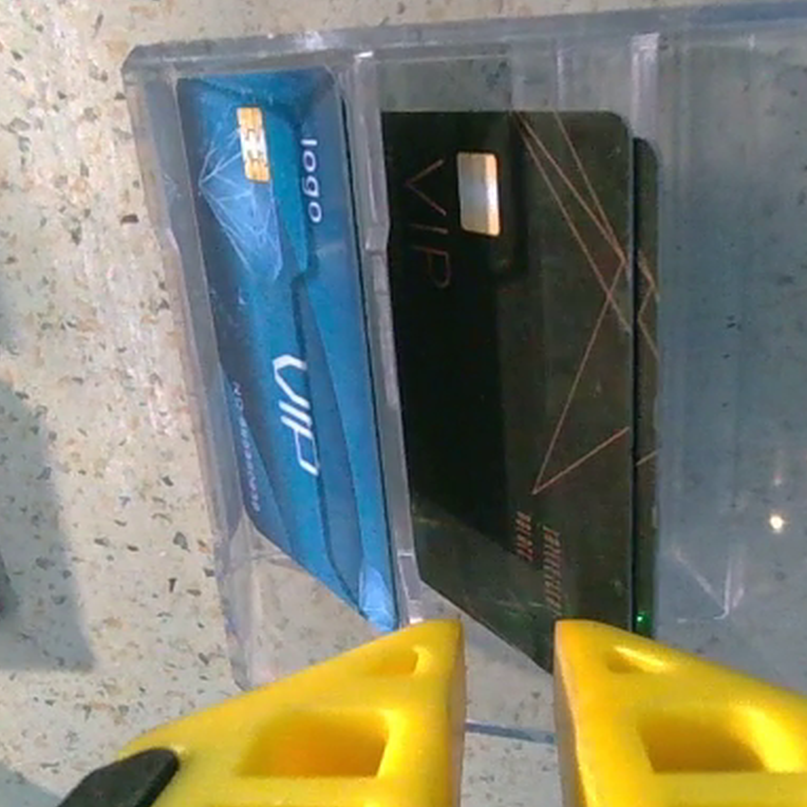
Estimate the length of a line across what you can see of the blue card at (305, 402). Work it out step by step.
Real size: about 8.6 cm
Edges: (253, 72), (336, 593)
Apparent size = sqrt((336 - 253)^2 + (593 - 72)^2) = 528 px
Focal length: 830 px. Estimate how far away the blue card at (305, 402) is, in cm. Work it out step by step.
Distance from the camera = focal length * real size / apparent size = 830 * 8.6 / 528 = 13.5 cm
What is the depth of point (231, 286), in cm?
14.4
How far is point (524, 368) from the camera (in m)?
0.12
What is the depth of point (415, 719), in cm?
6.8
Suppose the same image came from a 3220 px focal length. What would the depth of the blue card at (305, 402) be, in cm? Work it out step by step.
Distance from the camera = focal length * real size / apparent size = 3220 * 8.6 / 528 = 52.4 cm
